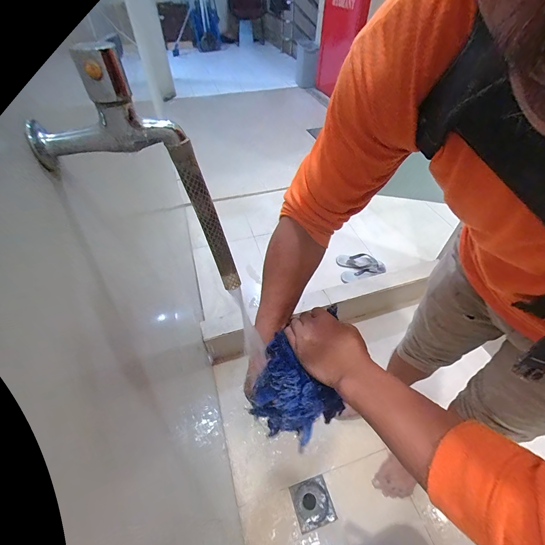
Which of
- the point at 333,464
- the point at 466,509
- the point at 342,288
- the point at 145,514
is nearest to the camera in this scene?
the point at 466,509

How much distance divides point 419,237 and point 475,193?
1.470 m

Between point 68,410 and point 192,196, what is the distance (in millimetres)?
830

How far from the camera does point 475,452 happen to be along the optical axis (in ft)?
0.750

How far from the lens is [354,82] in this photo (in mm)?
258

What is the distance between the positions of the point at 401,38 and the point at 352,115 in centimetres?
6.7

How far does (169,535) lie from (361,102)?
1.095 m

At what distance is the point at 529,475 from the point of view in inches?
7.95

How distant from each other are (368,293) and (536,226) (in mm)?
981

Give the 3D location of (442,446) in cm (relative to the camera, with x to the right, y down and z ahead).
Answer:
(15.1, 15.4, 24.5)

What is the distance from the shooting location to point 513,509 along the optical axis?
0.192 m

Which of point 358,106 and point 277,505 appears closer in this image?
point 358,106

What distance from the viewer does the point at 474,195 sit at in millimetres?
244

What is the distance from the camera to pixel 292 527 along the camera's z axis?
2.679 feet

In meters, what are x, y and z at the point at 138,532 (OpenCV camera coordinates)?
(-0.367, 0.711, 0.757)

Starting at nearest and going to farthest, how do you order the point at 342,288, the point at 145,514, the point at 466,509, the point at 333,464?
the point at 466,509 < the point at 145,514 < the point at 333,464 < the point at 342,288

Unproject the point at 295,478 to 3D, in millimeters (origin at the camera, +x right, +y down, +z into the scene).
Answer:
(74, 666, 894)

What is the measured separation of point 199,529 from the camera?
0.797 meters

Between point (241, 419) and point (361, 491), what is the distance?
44.0 centimetres

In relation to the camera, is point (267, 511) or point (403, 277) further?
point (403, 277)

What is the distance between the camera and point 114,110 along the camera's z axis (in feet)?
0.655

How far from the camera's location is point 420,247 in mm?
1556
